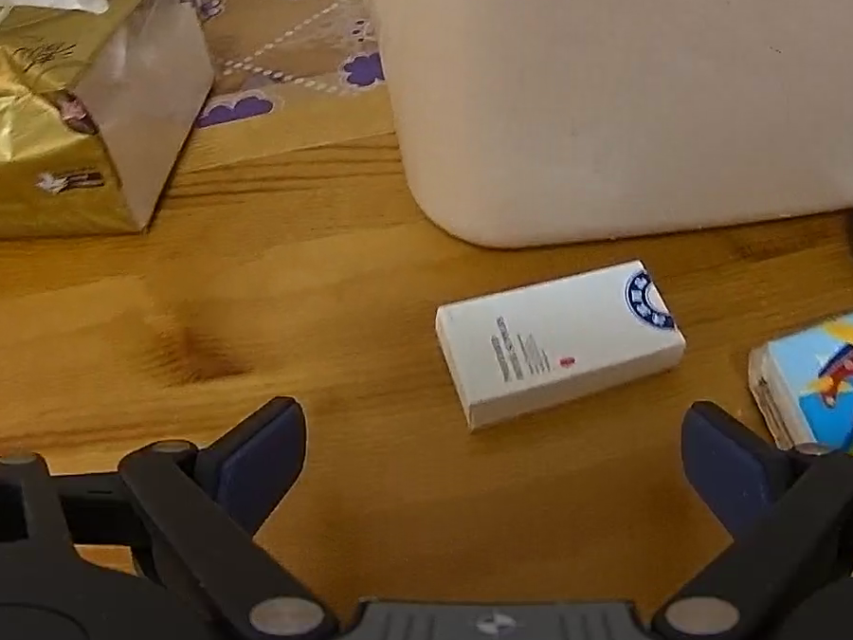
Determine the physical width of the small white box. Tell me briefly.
Looks like 1.3 inches.

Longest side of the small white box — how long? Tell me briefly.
2.4 inches or so.

